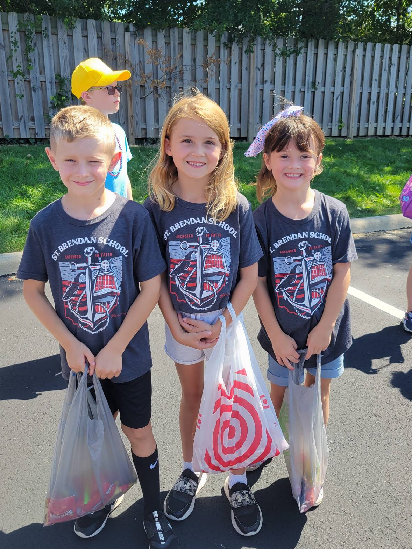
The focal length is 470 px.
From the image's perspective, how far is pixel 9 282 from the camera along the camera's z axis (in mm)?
4397

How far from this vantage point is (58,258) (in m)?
1.76

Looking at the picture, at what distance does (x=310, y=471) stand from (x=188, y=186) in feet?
4.28

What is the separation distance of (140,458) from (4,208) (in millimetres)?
4341

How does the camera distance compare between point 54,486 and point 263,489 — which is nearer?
point 54,486

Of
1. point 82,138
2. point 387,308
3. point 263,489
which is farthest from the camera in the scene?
point 387,308

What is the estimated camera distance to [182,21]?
9.72 metres

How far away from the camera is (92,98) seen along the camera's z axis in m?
2.83

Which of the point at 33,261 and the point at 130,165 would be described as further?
the point at 130,165

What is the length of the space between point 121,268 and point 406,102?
1120 centimetres

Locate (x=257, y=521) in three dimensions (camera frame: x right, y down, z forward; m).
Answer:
(0.22, 1.04, 2.05)

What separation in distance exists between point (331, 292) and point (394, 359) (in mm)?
1589

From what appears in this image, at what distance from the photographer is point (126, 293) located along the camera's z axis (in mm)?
1820

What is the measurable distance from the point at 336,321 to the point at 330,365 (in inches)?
7.9

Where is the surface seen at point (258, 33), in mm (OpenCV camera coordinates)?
(997, -4580, 8844)

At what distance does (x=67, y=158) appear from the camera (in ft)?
5.69

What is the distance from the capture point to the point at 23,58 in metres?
7.46

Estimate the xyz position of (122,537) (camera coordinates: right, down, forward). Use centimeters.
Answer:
(-35, 109, 201)

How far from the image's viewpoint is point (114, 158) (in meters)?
2.04

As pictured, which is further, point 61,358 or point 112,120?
point 112,120

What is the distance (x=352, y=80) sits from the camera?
10184mm

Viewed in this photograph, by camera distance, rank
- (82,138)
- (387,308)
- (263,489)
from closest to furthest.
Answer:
(82,138)
(263,489)
(387,308)

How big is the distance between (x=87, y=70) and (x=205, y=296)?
1.68 meters
